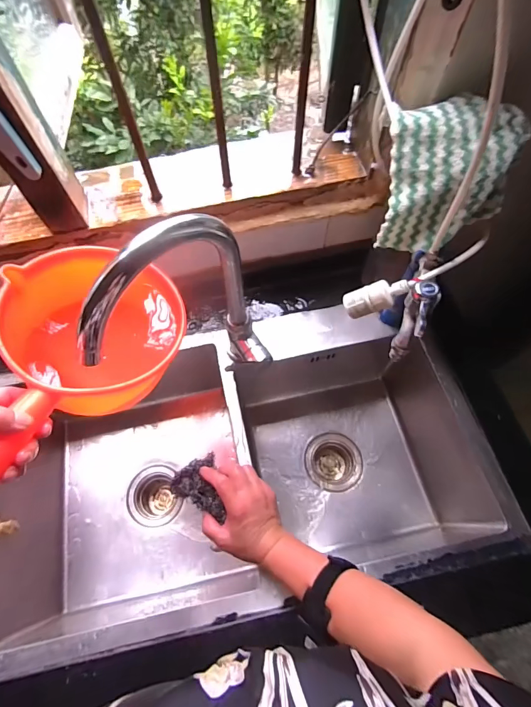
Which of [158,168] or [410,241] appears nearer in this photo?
[410,241]

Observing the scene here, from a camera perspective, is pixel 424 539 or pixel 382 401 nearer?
pixel 424 539

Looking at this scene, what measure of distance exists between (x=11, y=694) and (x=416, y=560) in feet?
1.666

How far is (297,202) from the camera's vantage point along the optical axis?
0.554 metres

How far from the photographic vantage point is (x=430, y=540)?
0.665m

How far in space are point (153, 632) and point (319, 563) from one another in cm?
23.1

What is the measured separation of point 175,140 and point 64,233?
7.409 ft

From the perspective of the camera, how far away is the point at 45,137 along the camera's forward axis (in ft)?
1.361

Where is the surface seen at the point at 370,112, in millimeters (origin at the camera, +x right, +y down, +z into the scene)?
(139, -322, 489)

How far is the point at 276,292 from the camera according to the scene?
67.1 centimetres

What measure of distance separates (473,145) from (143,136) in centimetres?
256.2

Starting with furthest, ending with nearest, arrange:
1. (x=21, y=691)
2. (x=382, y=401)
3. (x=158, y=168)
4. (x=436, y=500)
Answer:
(x=382, y=401)
(x=436, y=500)
(x=158, y=168)
(x=21, y=691)

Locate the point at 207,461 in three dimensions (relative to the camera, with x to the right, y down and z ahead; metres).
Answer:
(-0.081, 0.147, 0.507)

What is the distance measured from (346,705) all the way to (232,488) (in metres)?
0.270

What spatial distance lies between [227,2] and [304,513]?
2626mm

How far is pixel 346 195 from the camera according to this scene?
0.563 metres

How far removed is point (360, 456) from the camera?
2.409 feet

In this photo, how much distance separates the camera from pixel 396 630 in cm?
33.0

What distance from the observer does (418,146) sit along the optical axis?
0.383 metres

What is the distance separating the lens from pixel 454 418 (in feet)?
1.877

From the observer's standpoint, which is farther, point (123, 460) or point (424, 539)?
point (123, 460)

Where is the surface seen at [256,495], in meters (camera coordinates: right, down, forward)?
(-0.014, 0.181, 0.479)

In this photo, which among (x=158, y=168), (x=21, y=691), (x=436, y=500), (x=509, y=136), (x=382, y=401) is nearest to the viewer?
(x=509, y=136)
